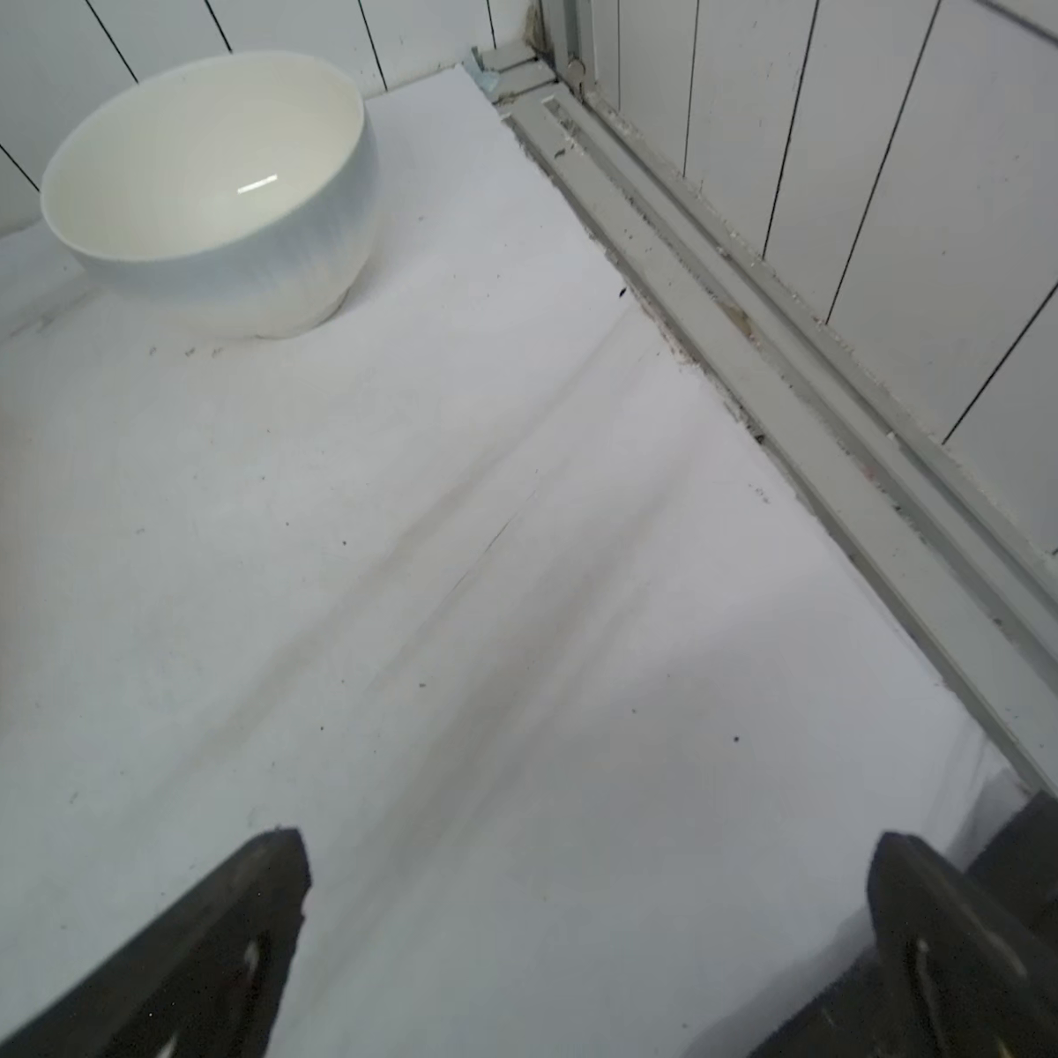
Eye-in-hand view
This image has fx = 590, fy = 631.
distance from camera to the wall rail at pixel x=863, y=440 in cm? -> 23.2 cm.
will need to grip the white bowl at pixel x=212, y=192, how wide is it
In cm, please. -> 12.0 cm.
